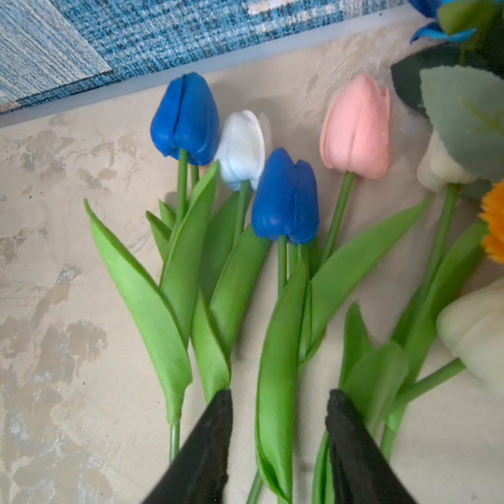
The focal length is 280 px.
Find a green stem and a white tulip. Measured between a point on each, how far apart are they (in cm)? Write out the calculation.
Green stem: pixel (184, 154), depth ≈ 14.6 cm
White tulip: pixel (503, 328), depth ≈ 10.1 cm
Gap across the image ≈ 14.8 cm
Depth gap = 14.6 − 10.1 = 4.5 cm
Total distance = √(gap across the image² + depth gap²) = √(14.8² + 4.5²) = 15.5 cm
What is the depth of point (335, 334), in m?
0.15
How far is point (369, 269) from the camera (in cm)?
13.9
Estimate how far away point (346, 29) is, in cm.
20.6
